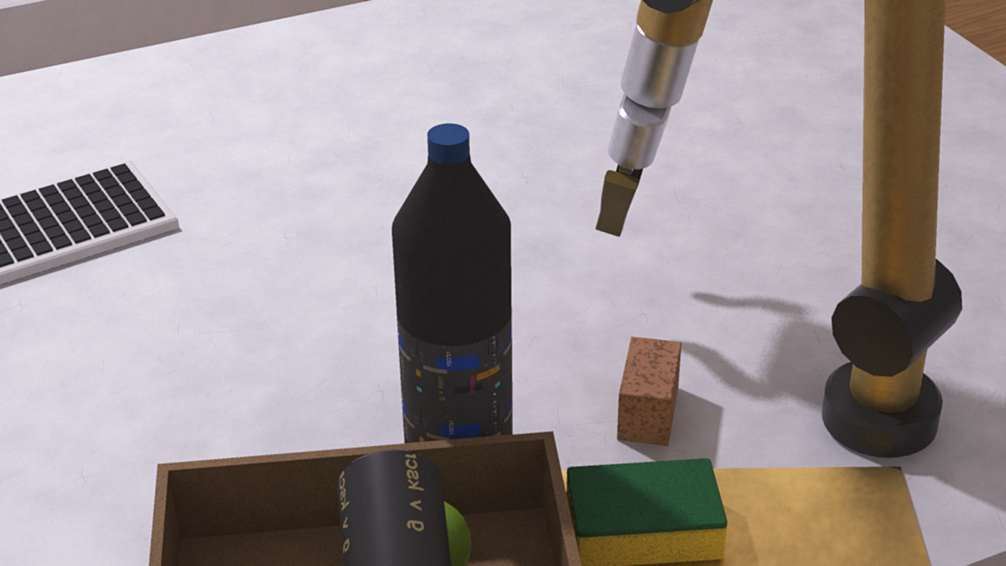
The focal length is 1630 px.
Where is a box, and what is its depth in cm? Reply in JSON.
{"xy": [649, 391], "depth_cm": 132.7}
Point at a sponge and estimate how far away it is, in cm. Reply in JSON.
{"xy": [647, 512], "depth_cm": 122.7}
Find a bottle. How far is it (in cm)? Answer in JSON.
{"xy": [453, 299], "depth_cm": 118.1}
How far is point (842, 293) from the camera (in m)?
1.518
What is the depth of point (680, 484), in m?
1.251
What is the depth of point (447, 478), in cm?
125.4
